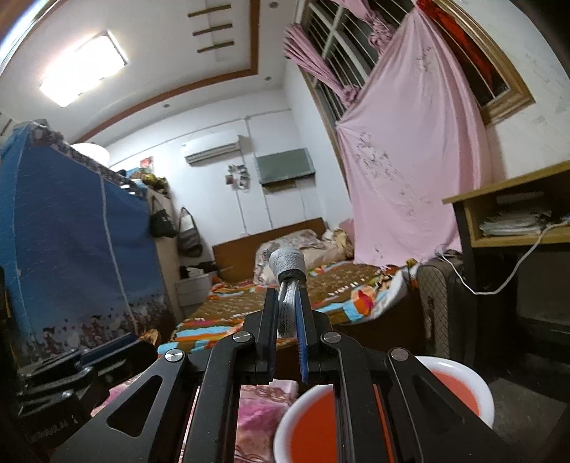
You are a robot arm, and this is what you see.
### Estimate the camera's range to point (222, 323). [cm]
Approximately 99 cm

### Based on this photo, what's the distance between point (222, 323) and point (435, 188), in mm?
Approximately 1253 mm

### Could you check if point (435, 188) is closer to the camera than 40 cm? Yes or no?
No

